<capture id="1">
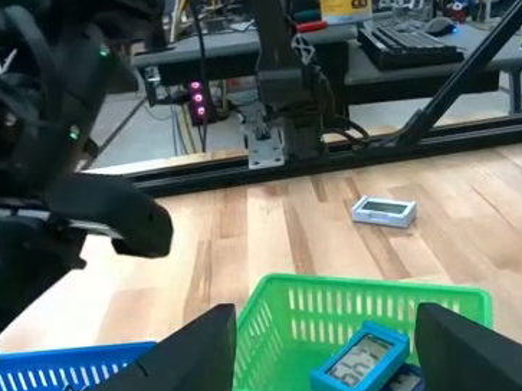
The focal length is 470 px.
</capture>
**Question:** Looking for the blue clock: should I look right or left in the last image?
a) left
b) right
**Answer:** b) right

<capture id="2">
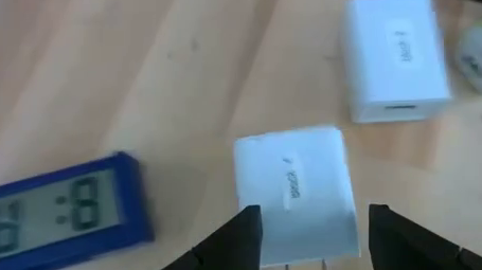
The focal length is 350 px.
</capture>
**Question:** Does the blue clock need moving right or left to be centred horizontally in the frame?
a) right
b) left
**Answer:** a) right

